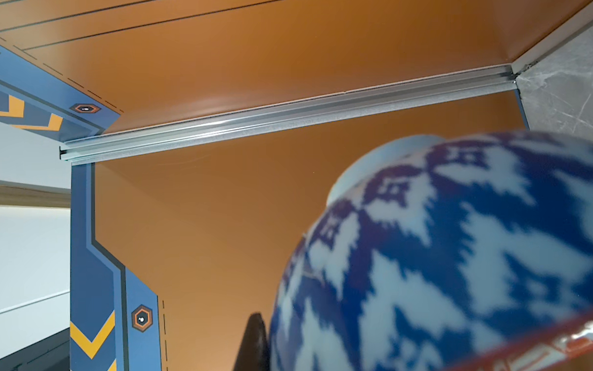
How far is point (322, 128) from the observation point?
0.704m

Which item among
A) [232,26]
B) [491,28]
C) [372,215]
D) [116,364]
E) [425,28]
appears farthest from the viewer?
[116,364]

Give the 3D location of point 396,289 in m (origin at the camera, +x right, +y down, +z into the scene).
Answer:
(0.015, 0.015, 0.055)

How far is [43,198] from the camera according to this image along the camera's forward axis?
6.429 ft

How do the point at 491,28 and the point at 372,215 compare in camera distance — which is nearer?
the point at 372,215

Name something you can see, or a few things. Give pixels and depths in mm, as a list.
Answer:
- bowl [480,254]: 52 mm

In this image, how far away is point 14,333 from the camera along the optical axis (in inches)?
69.71

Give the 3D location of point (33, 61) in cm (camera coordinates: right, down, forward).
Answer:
(-33.6, -14.7, 38.5)

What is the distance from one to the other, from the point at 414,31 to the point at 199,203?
0.505 meters

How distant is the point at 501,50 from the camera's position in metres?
0.602

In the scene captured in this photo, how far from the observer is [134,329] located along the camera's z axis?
677mm

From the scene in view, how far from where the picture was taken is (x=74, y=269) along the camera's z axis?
0.688 meters

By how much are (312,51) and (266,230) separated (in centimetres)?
35.5

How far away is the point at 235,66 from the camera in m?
0.483

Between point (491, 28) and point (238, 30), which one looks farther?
point (491, 28)

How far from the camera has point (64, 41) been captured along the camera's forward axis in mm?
357

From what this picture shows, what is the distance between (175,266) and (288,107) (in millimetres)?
385
